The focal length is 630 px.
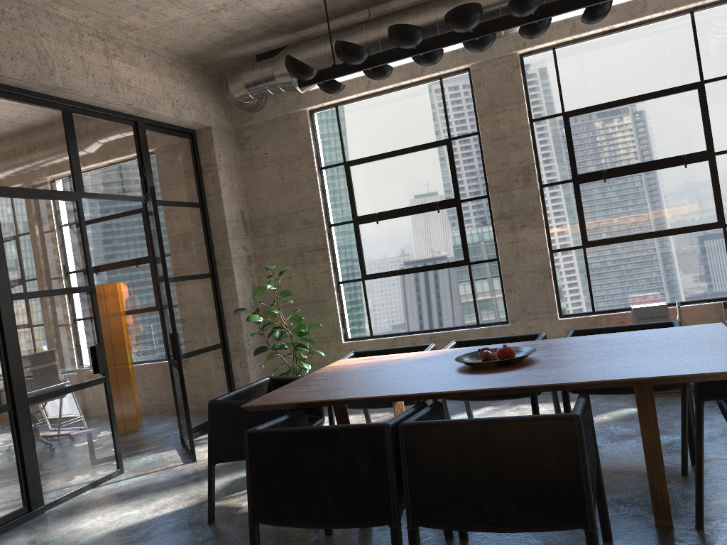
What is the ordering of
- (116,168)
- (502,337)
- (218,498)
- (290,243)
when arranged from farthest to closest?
(290,243) > (116,168) > (502,337) > (218,498)

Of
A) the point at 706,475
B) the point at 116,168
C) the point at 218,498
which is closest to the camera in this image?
the point at 706,475

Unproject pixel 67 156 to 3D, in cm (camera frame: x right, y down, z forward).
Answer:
(-242, -95, 515)

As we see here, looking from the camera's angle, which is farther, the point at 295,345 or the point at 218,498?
the point at 295,345

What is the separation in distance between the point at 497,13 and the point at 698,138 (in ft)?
6.73

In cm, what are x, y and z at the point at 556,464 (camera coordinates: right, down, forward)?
(69, 69, 225)

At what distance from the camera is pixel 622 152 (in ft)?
18.6

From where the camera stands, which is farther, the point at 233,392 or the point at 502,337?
the point at 502,337

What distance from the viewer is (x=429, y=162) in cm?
635

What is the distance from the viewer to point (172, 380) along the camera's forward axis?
5911mm

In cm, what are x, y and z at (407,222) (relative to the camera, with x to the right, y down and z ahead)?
(46, -52, 648)

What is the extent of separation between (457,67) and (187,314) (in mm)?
3580

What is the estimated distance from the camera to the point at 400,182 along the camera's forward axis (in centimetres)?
648

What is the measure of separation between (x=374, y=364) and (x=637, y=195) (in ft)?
10.4

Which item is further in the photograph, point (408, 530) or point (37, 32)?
point (37, 32)

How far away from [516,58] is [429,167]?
4.25 feet

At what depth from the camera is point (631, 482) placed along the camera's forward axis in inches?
134

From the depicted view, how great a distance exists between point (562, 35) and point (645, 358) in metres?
3.79

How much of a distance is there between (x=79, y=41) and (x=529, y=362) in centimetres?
437

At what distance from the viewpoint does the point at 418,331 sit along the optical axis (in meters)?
6.48

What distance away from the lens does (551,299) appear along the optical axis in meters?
5.92

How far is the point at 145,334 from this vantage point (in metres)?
7.83

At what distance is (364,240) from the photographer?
667 cm
